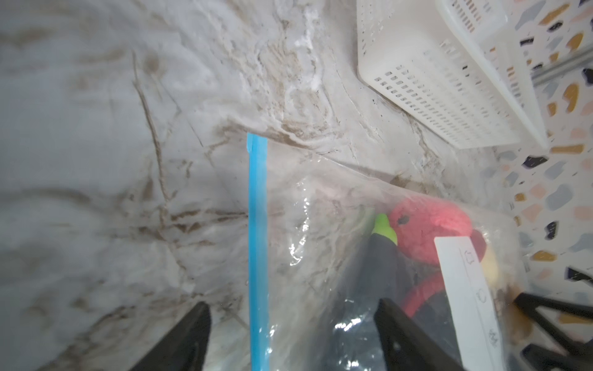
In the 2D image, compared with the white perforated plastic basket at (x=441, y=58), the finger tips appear lower.
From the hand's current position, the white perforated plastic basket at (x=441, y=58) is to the right.
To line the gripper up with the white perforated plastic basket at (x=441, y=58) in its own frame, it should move 14 cm right and 11 cm up.
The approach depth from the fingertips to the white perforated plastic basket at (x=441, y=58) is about 17 cm.
